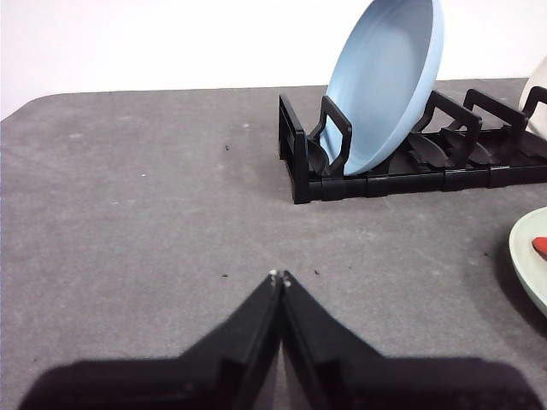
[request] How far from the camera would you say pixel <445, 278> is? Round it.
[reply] It's about 30 cm away.
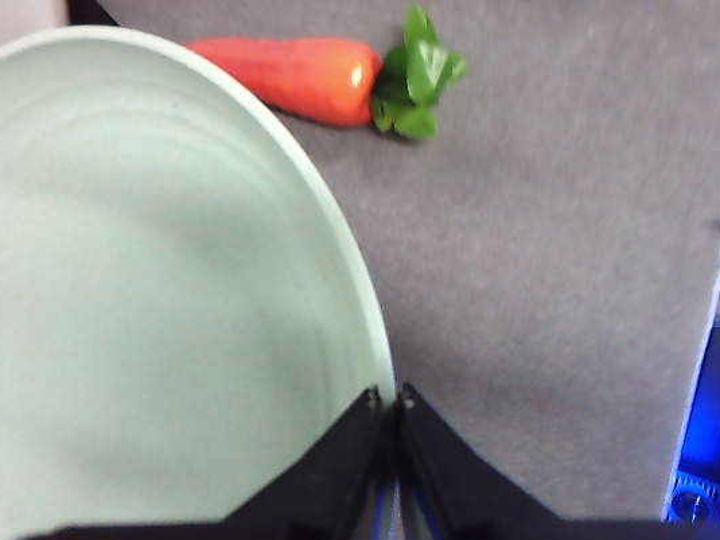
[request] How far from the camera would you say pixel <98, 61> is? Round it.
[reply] It's about 17 cm away.
